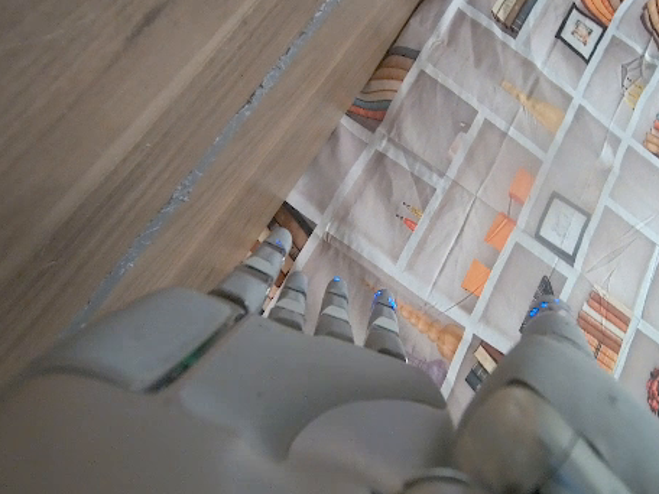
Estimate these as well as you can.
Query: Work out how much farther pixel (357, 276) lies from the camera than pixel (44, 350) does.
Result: 28.7 centimeters
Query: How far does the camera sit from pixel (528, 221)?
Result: 55.8 centimeters
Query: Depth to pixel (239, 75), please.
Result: 27.3 centimeters
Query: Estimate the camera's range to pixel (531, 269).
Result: 54.6 centimeters
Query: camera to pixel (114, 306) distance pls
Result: 30.2 centimeters
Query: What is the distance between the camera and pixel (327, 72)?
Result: 42.3 centimeters
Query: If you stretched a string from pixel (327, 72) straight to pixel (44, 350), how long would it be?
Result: 37.0 centimeters
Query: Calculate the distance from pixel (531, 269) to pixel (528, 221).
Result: 8.4 centimeters
